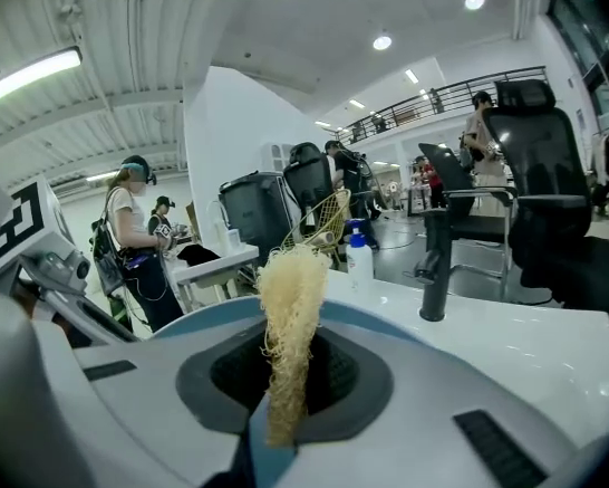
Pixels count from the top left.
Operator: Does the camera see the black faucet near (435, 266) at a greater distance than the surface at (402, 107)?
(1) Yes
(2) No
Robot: 2
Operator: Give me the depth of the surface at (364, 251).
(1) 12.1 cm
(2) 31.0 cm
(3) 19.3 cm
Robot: 2
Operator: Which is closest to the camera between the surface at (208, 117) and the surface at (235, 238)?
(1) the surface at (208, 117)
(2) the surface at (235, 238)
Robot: 2
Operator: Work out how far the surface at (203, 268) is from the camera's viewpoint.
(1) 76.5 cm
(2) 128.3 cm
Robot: 1
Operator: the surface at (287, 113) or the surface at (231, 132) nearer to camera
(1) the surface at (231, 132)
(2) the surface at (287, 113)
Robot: 1
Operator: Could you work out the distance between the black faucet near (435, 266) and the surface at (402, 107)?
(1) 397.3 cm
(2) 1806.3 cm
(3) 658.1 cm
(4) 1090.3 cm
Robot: 3
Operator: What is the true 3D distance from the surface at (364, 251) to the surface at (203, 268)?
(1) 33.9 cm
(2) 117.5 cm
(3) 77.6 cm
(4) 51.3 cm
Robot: 3
